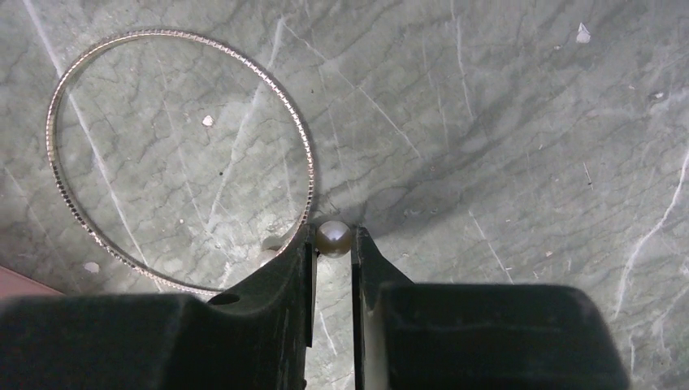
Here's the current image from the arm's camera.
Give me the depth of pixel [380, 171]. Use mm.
roughly 140 mm
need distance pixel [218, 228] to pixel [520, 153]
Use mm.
roughly 128 mm
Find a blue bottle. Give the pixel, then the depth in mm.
can't see any blue bottle
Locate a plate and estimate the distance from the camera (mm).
not in view
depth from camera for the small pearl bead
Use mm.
roughly 148 mm
